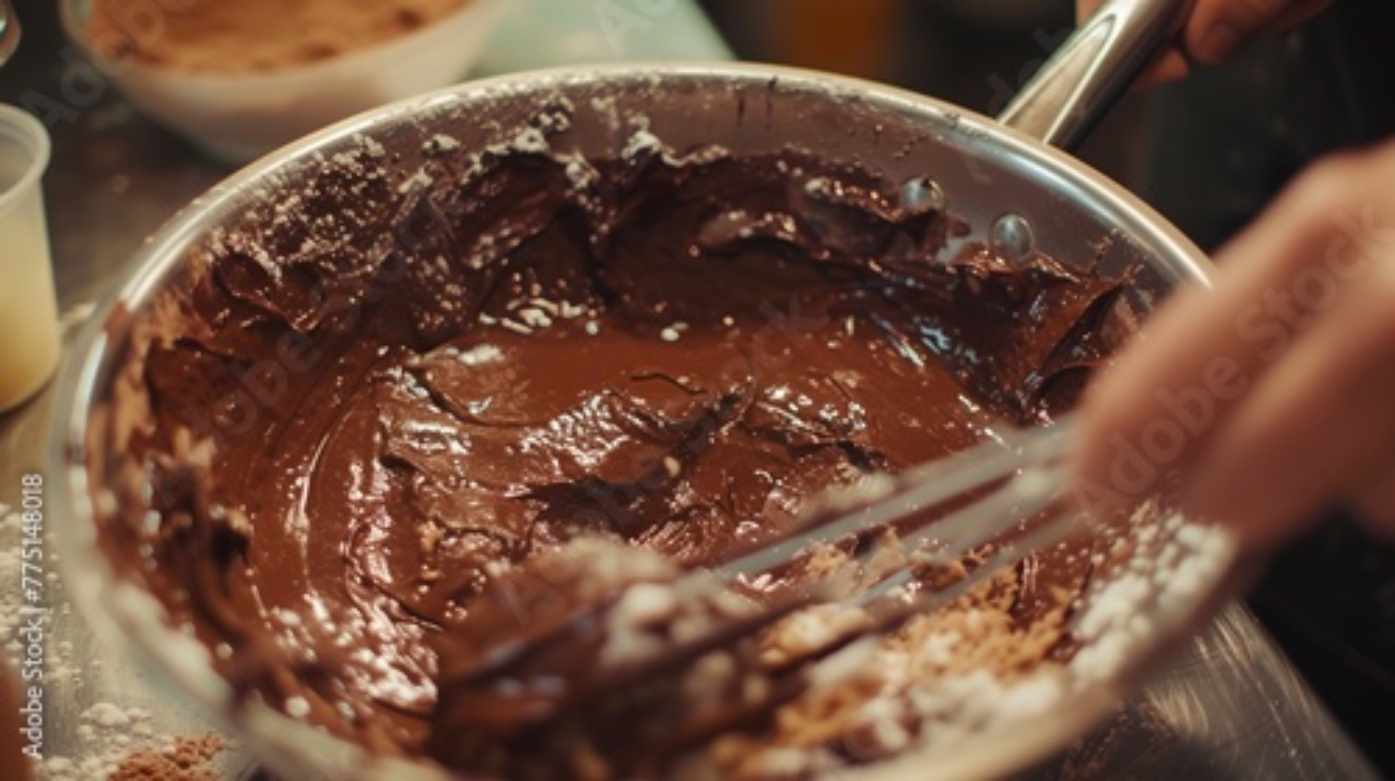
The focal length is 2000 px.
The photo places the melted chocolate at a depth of 434 mm.
